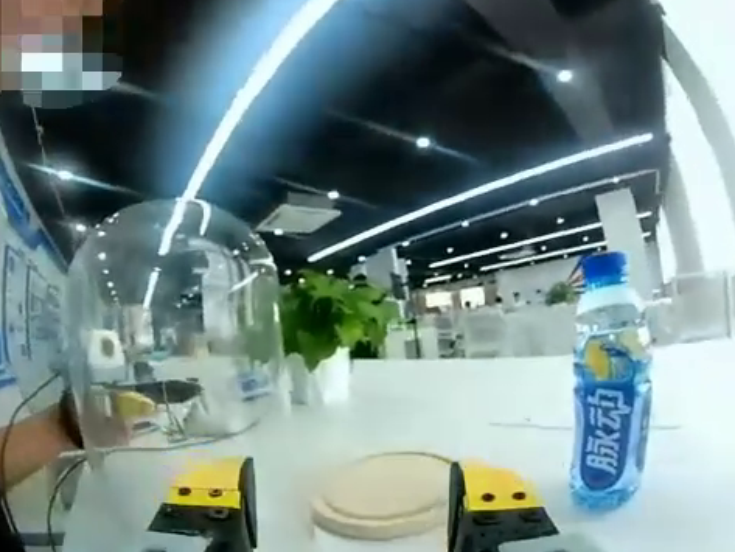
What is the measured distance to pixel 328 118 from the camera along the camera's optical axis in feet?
9.263

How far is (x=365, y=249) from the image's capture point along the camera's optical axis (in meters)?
5.428

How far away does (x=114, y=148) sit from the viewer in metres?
2.337

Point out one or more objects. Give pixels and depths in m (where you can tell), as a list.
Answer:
- clear glass dome cover (162, 310)
- potted plant (328, 328): 0.668 m
- blue-labelled Mizone bottle (611, 387): 0.178 m
- white table (714, 450)

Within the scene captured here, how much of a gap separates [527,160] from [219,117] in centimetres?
343.1

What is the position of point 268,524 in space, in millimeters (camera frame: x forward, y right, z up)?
(226, -89, -224)

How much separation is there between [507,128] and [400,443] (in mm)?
3497

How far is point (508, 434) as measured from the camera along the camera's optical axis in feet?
1.285

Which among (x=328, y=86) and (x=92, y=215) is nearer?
(x=328, y=86)

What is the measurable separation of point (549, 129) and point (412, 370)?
3302 millimetres

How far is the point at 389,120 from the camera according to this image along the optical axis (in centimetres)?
292.9

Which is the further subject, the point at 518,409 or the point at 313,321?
the point at 313,321

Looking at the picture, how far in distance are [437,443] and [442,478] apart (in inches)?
5.48

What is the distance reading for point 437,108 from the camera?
9.179 feet

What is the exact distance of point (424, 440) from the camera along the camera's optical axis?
42.7 cm

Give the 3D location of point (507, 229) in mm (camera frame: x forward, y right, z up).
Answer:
(5088, 2315, 801)

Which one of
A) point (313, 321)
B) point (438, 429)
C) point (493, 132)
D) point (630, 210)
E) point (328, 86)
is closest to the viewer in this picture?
point (438, 429)

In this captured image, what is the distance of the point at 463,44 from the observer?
6.731ft
